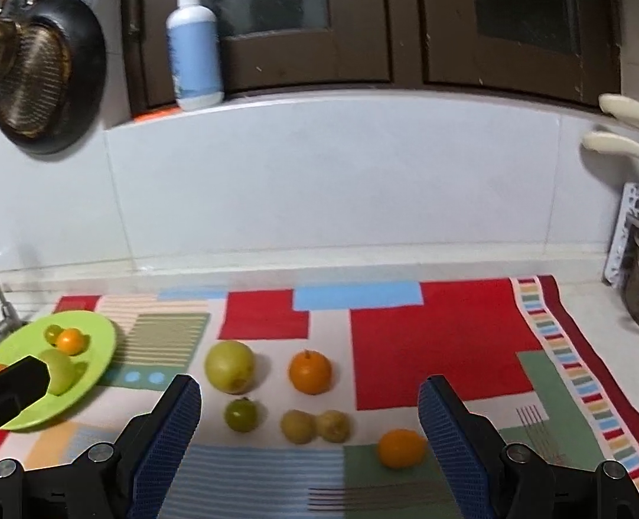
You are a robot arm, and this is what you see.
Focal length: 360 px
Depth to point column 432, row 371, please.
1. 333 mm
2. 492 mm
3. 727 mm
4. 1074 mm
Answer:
1.
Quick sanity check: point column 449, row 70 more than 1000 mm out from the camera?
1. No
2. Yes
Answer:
1.
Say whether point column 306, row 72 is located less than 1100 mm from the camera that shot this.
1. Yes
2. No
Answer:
1.
